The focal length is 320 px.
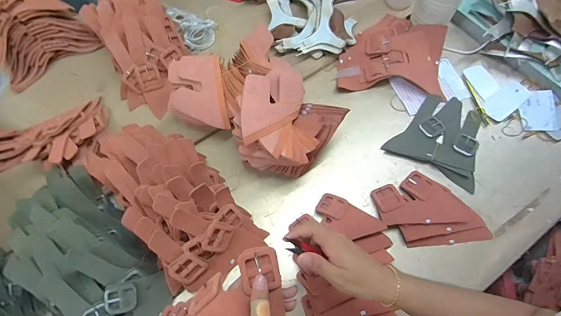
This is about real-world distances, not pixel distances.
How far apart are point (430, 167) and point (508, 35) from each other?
0.362 m

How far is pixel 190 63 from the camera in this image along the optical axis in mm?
614

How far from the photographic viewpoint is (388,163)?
635 mm

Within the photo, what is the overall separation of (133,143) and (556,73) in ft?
2.805

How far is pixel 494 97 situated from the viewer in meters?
0.674

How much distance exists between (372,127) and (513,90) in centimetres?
31.4

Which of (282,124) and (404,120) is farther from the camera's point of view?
(404,120)

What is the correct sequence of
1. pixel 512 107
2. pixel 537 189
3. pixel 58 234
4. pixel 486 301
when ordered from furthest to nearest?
pixel 512 107 → pixel 537 189 → pixel 58 234 → pixel 486 301

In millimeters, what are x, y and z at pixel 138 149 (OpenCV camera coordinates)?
(-245, -15, 543)

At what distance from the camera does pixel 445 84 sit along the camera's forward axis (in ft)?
2.300

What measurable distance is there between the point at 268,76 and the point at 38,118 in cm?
54.8

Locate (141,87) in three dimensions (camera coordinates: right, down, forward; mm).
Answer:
(-302, -153, 683)

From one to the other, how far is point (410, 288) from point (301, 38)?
565 mm

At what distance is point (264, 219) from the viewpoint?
0.593 meters

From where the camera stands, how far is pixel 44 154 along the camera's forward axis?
1.994 feet

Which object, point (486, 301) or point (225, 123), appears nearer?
point (486, 301)

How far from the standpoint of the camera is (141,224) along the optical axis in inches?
18.89

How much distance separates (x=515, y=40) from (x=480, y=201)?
1.234ft

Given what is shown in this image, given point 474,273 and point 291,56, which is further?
point 291,56

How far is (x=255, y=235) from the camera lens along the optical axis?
1.834ft

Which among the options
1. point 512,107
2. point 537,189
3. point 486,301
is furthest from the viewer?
point 512,107

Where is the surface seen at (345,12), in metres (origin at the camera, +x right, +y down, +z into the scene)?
(0.164, -0.371, 0.807)

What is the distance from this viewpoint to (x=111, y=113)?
685 mm
